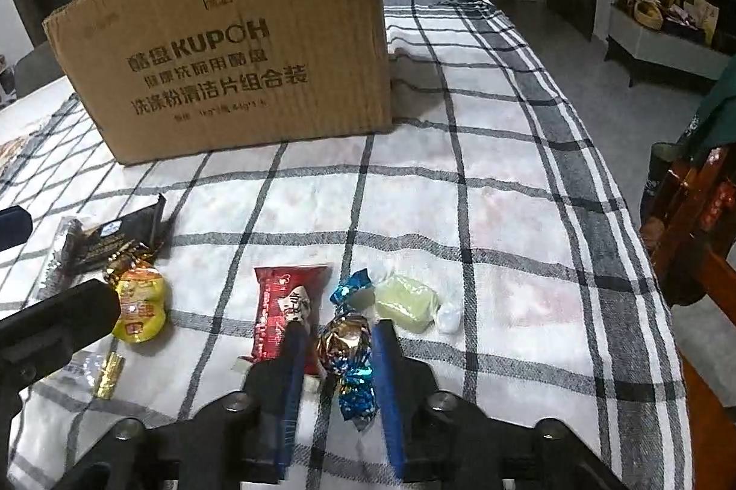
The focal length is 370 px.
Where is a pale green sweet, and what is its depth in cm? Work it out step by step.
Position in the image: (405, 301)
Edge pixels: (375, 287), (434, 316)
Size in the image = sqrt((434 - 375)^2 + (316 - 287)^2) = 66 px
True size ≈ 2.8 cm
Distance = focal length * true size / size in the image = 370 * 2.8 / 66 = 15.7 cm
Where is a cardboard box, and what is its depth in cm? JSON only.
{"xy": [247, 35], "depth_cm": 19.1}
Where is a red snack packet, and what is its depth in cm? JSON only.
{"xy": [288, 288], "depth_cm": 15.5}
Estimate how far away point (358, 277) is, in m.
0.16
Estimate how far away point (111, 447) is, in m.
0.06
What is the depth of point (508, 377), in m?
0.13
